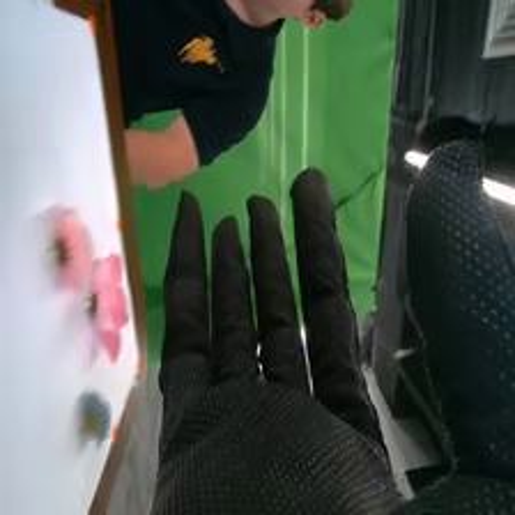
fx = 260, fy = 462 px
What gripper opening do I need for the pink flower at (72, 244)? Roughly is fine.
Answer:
About 33 millimeters.
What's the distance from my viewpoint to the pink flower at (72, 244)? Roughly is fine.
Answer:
About 243 millimeters.
